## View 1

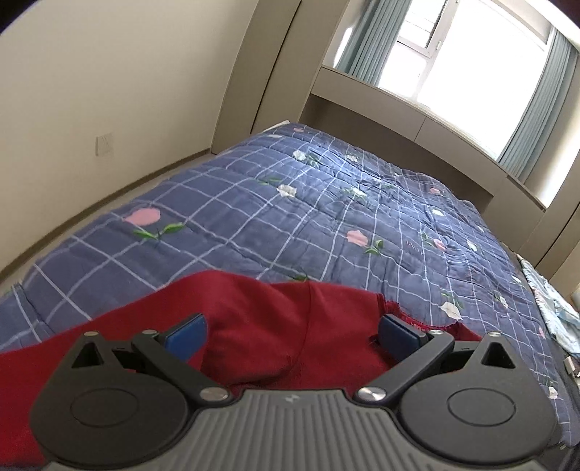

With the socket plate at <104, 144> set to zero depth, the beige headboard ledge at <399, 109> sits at 47.9 cm.
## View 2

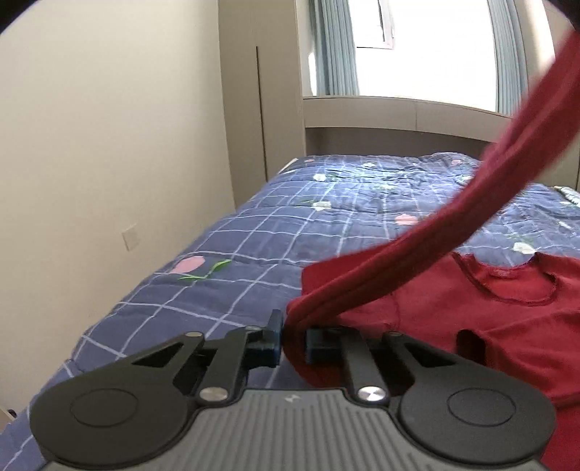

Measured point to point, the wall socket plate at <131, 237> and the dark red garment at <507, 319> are 124.2 cm apart.
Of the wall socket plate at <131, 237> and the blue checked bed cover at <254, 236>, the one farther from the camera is the wall socket plate.
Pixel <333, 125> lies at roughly 152.3 cm from the camera.
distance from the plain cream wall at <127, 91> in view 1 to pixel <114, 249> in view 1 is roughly 100.4 cm
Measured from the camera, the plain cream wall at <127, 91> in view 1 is 82.1 cm away.
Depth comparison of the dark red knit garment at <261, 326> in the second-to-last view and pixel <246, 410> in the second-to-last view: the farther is the dark red knit garment at <261, 326> in the second-to-last view.
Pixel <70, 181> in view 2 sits 69.6 cm from the camera.
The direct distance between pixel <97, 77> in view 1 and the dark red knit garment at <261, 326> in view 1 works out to 106.7 cm.
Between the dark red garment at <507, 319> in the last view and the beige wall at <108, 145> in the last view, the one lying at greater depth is the beige wall.
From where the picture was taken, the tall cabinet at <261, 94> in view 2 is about 150.9 cm away.
